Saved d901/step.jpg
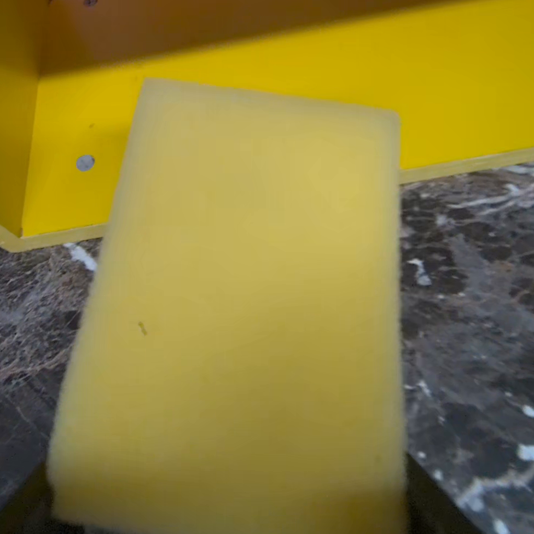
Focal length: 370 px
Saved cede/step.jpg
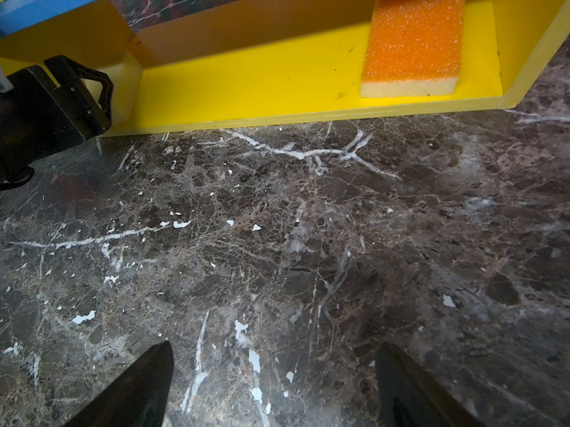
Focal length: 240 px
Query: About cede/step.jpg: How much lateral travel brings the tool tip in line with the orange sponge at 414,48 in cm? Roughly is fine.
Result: Right 12cm
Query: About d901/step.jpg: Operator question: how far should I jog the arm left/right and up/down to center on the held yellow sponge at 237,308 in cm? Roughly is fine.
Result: Right 0cm and up 4cm
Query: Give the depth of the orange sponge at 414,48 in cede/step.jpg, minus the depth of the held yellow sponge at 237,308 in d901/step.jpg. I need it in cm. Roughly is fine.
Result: 11cm
